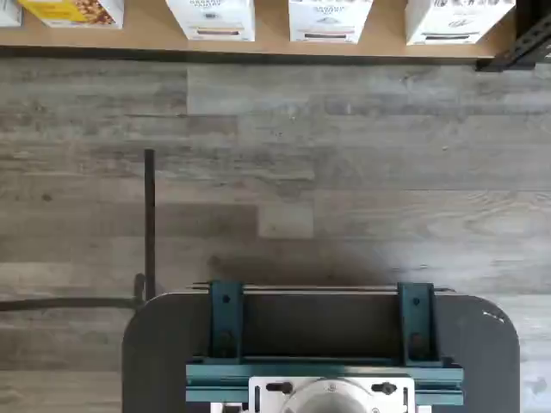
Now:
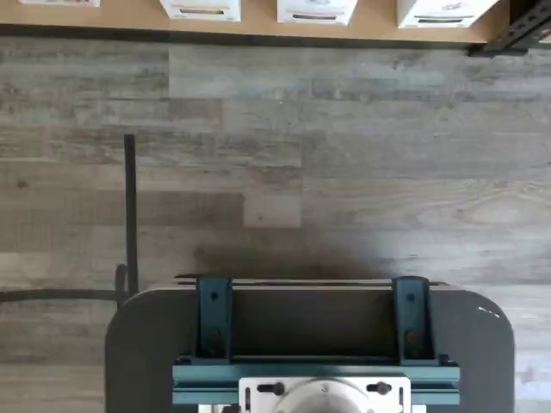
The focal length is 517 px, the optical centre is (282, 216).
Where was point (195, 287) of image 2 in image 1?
[207, 292]
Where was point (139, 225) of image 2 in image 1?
[157, 236]
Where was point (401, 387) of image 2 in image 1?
[406, 388]
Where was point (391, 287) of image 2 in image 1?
[397, 292]
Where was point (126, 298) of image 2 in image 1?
[143, 304]
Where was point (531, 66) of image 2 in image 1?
[539, 80]
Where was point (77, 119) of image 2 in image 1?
[100, 135]
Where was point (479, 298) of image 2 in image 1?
[484, 303]
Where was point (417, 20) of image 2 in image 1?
[425, 37]
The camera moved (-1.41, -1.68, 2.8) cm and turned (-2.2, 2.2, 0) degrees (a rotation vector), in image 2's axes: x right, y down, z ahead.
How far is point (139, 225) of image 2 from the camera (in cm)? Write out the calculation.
Match in image 1: (157, 236)
Lens distortion: small
Corrected for the turn = (157, 236) rotated by (2.2, -2.2, 0) degrees = (136, 216)
Shift in y = 216 - 225 = -9 px, too small to triangulate
Depth ≈ 96.7 cm
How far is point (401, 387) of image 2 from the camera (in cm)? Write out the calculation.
Match in image 1: (406, 388)
Lens distortion: small
Corrected for the turn = (406, 388) rotated by (2.2, -2.2, 0) degrees = (384, 365)
Shift in y = 365 - 387 = -22 px
Pixels from centre = 365 - 216 = 149 px
Depth = (focal length * move down - pixels from centre * move ahead) / shift = (517 * (-1.68) - 149 * 2.8) / (-22) = (-868.56 - 417.2) / (-22) = -1285.76 / (-22) = 58.4 cm
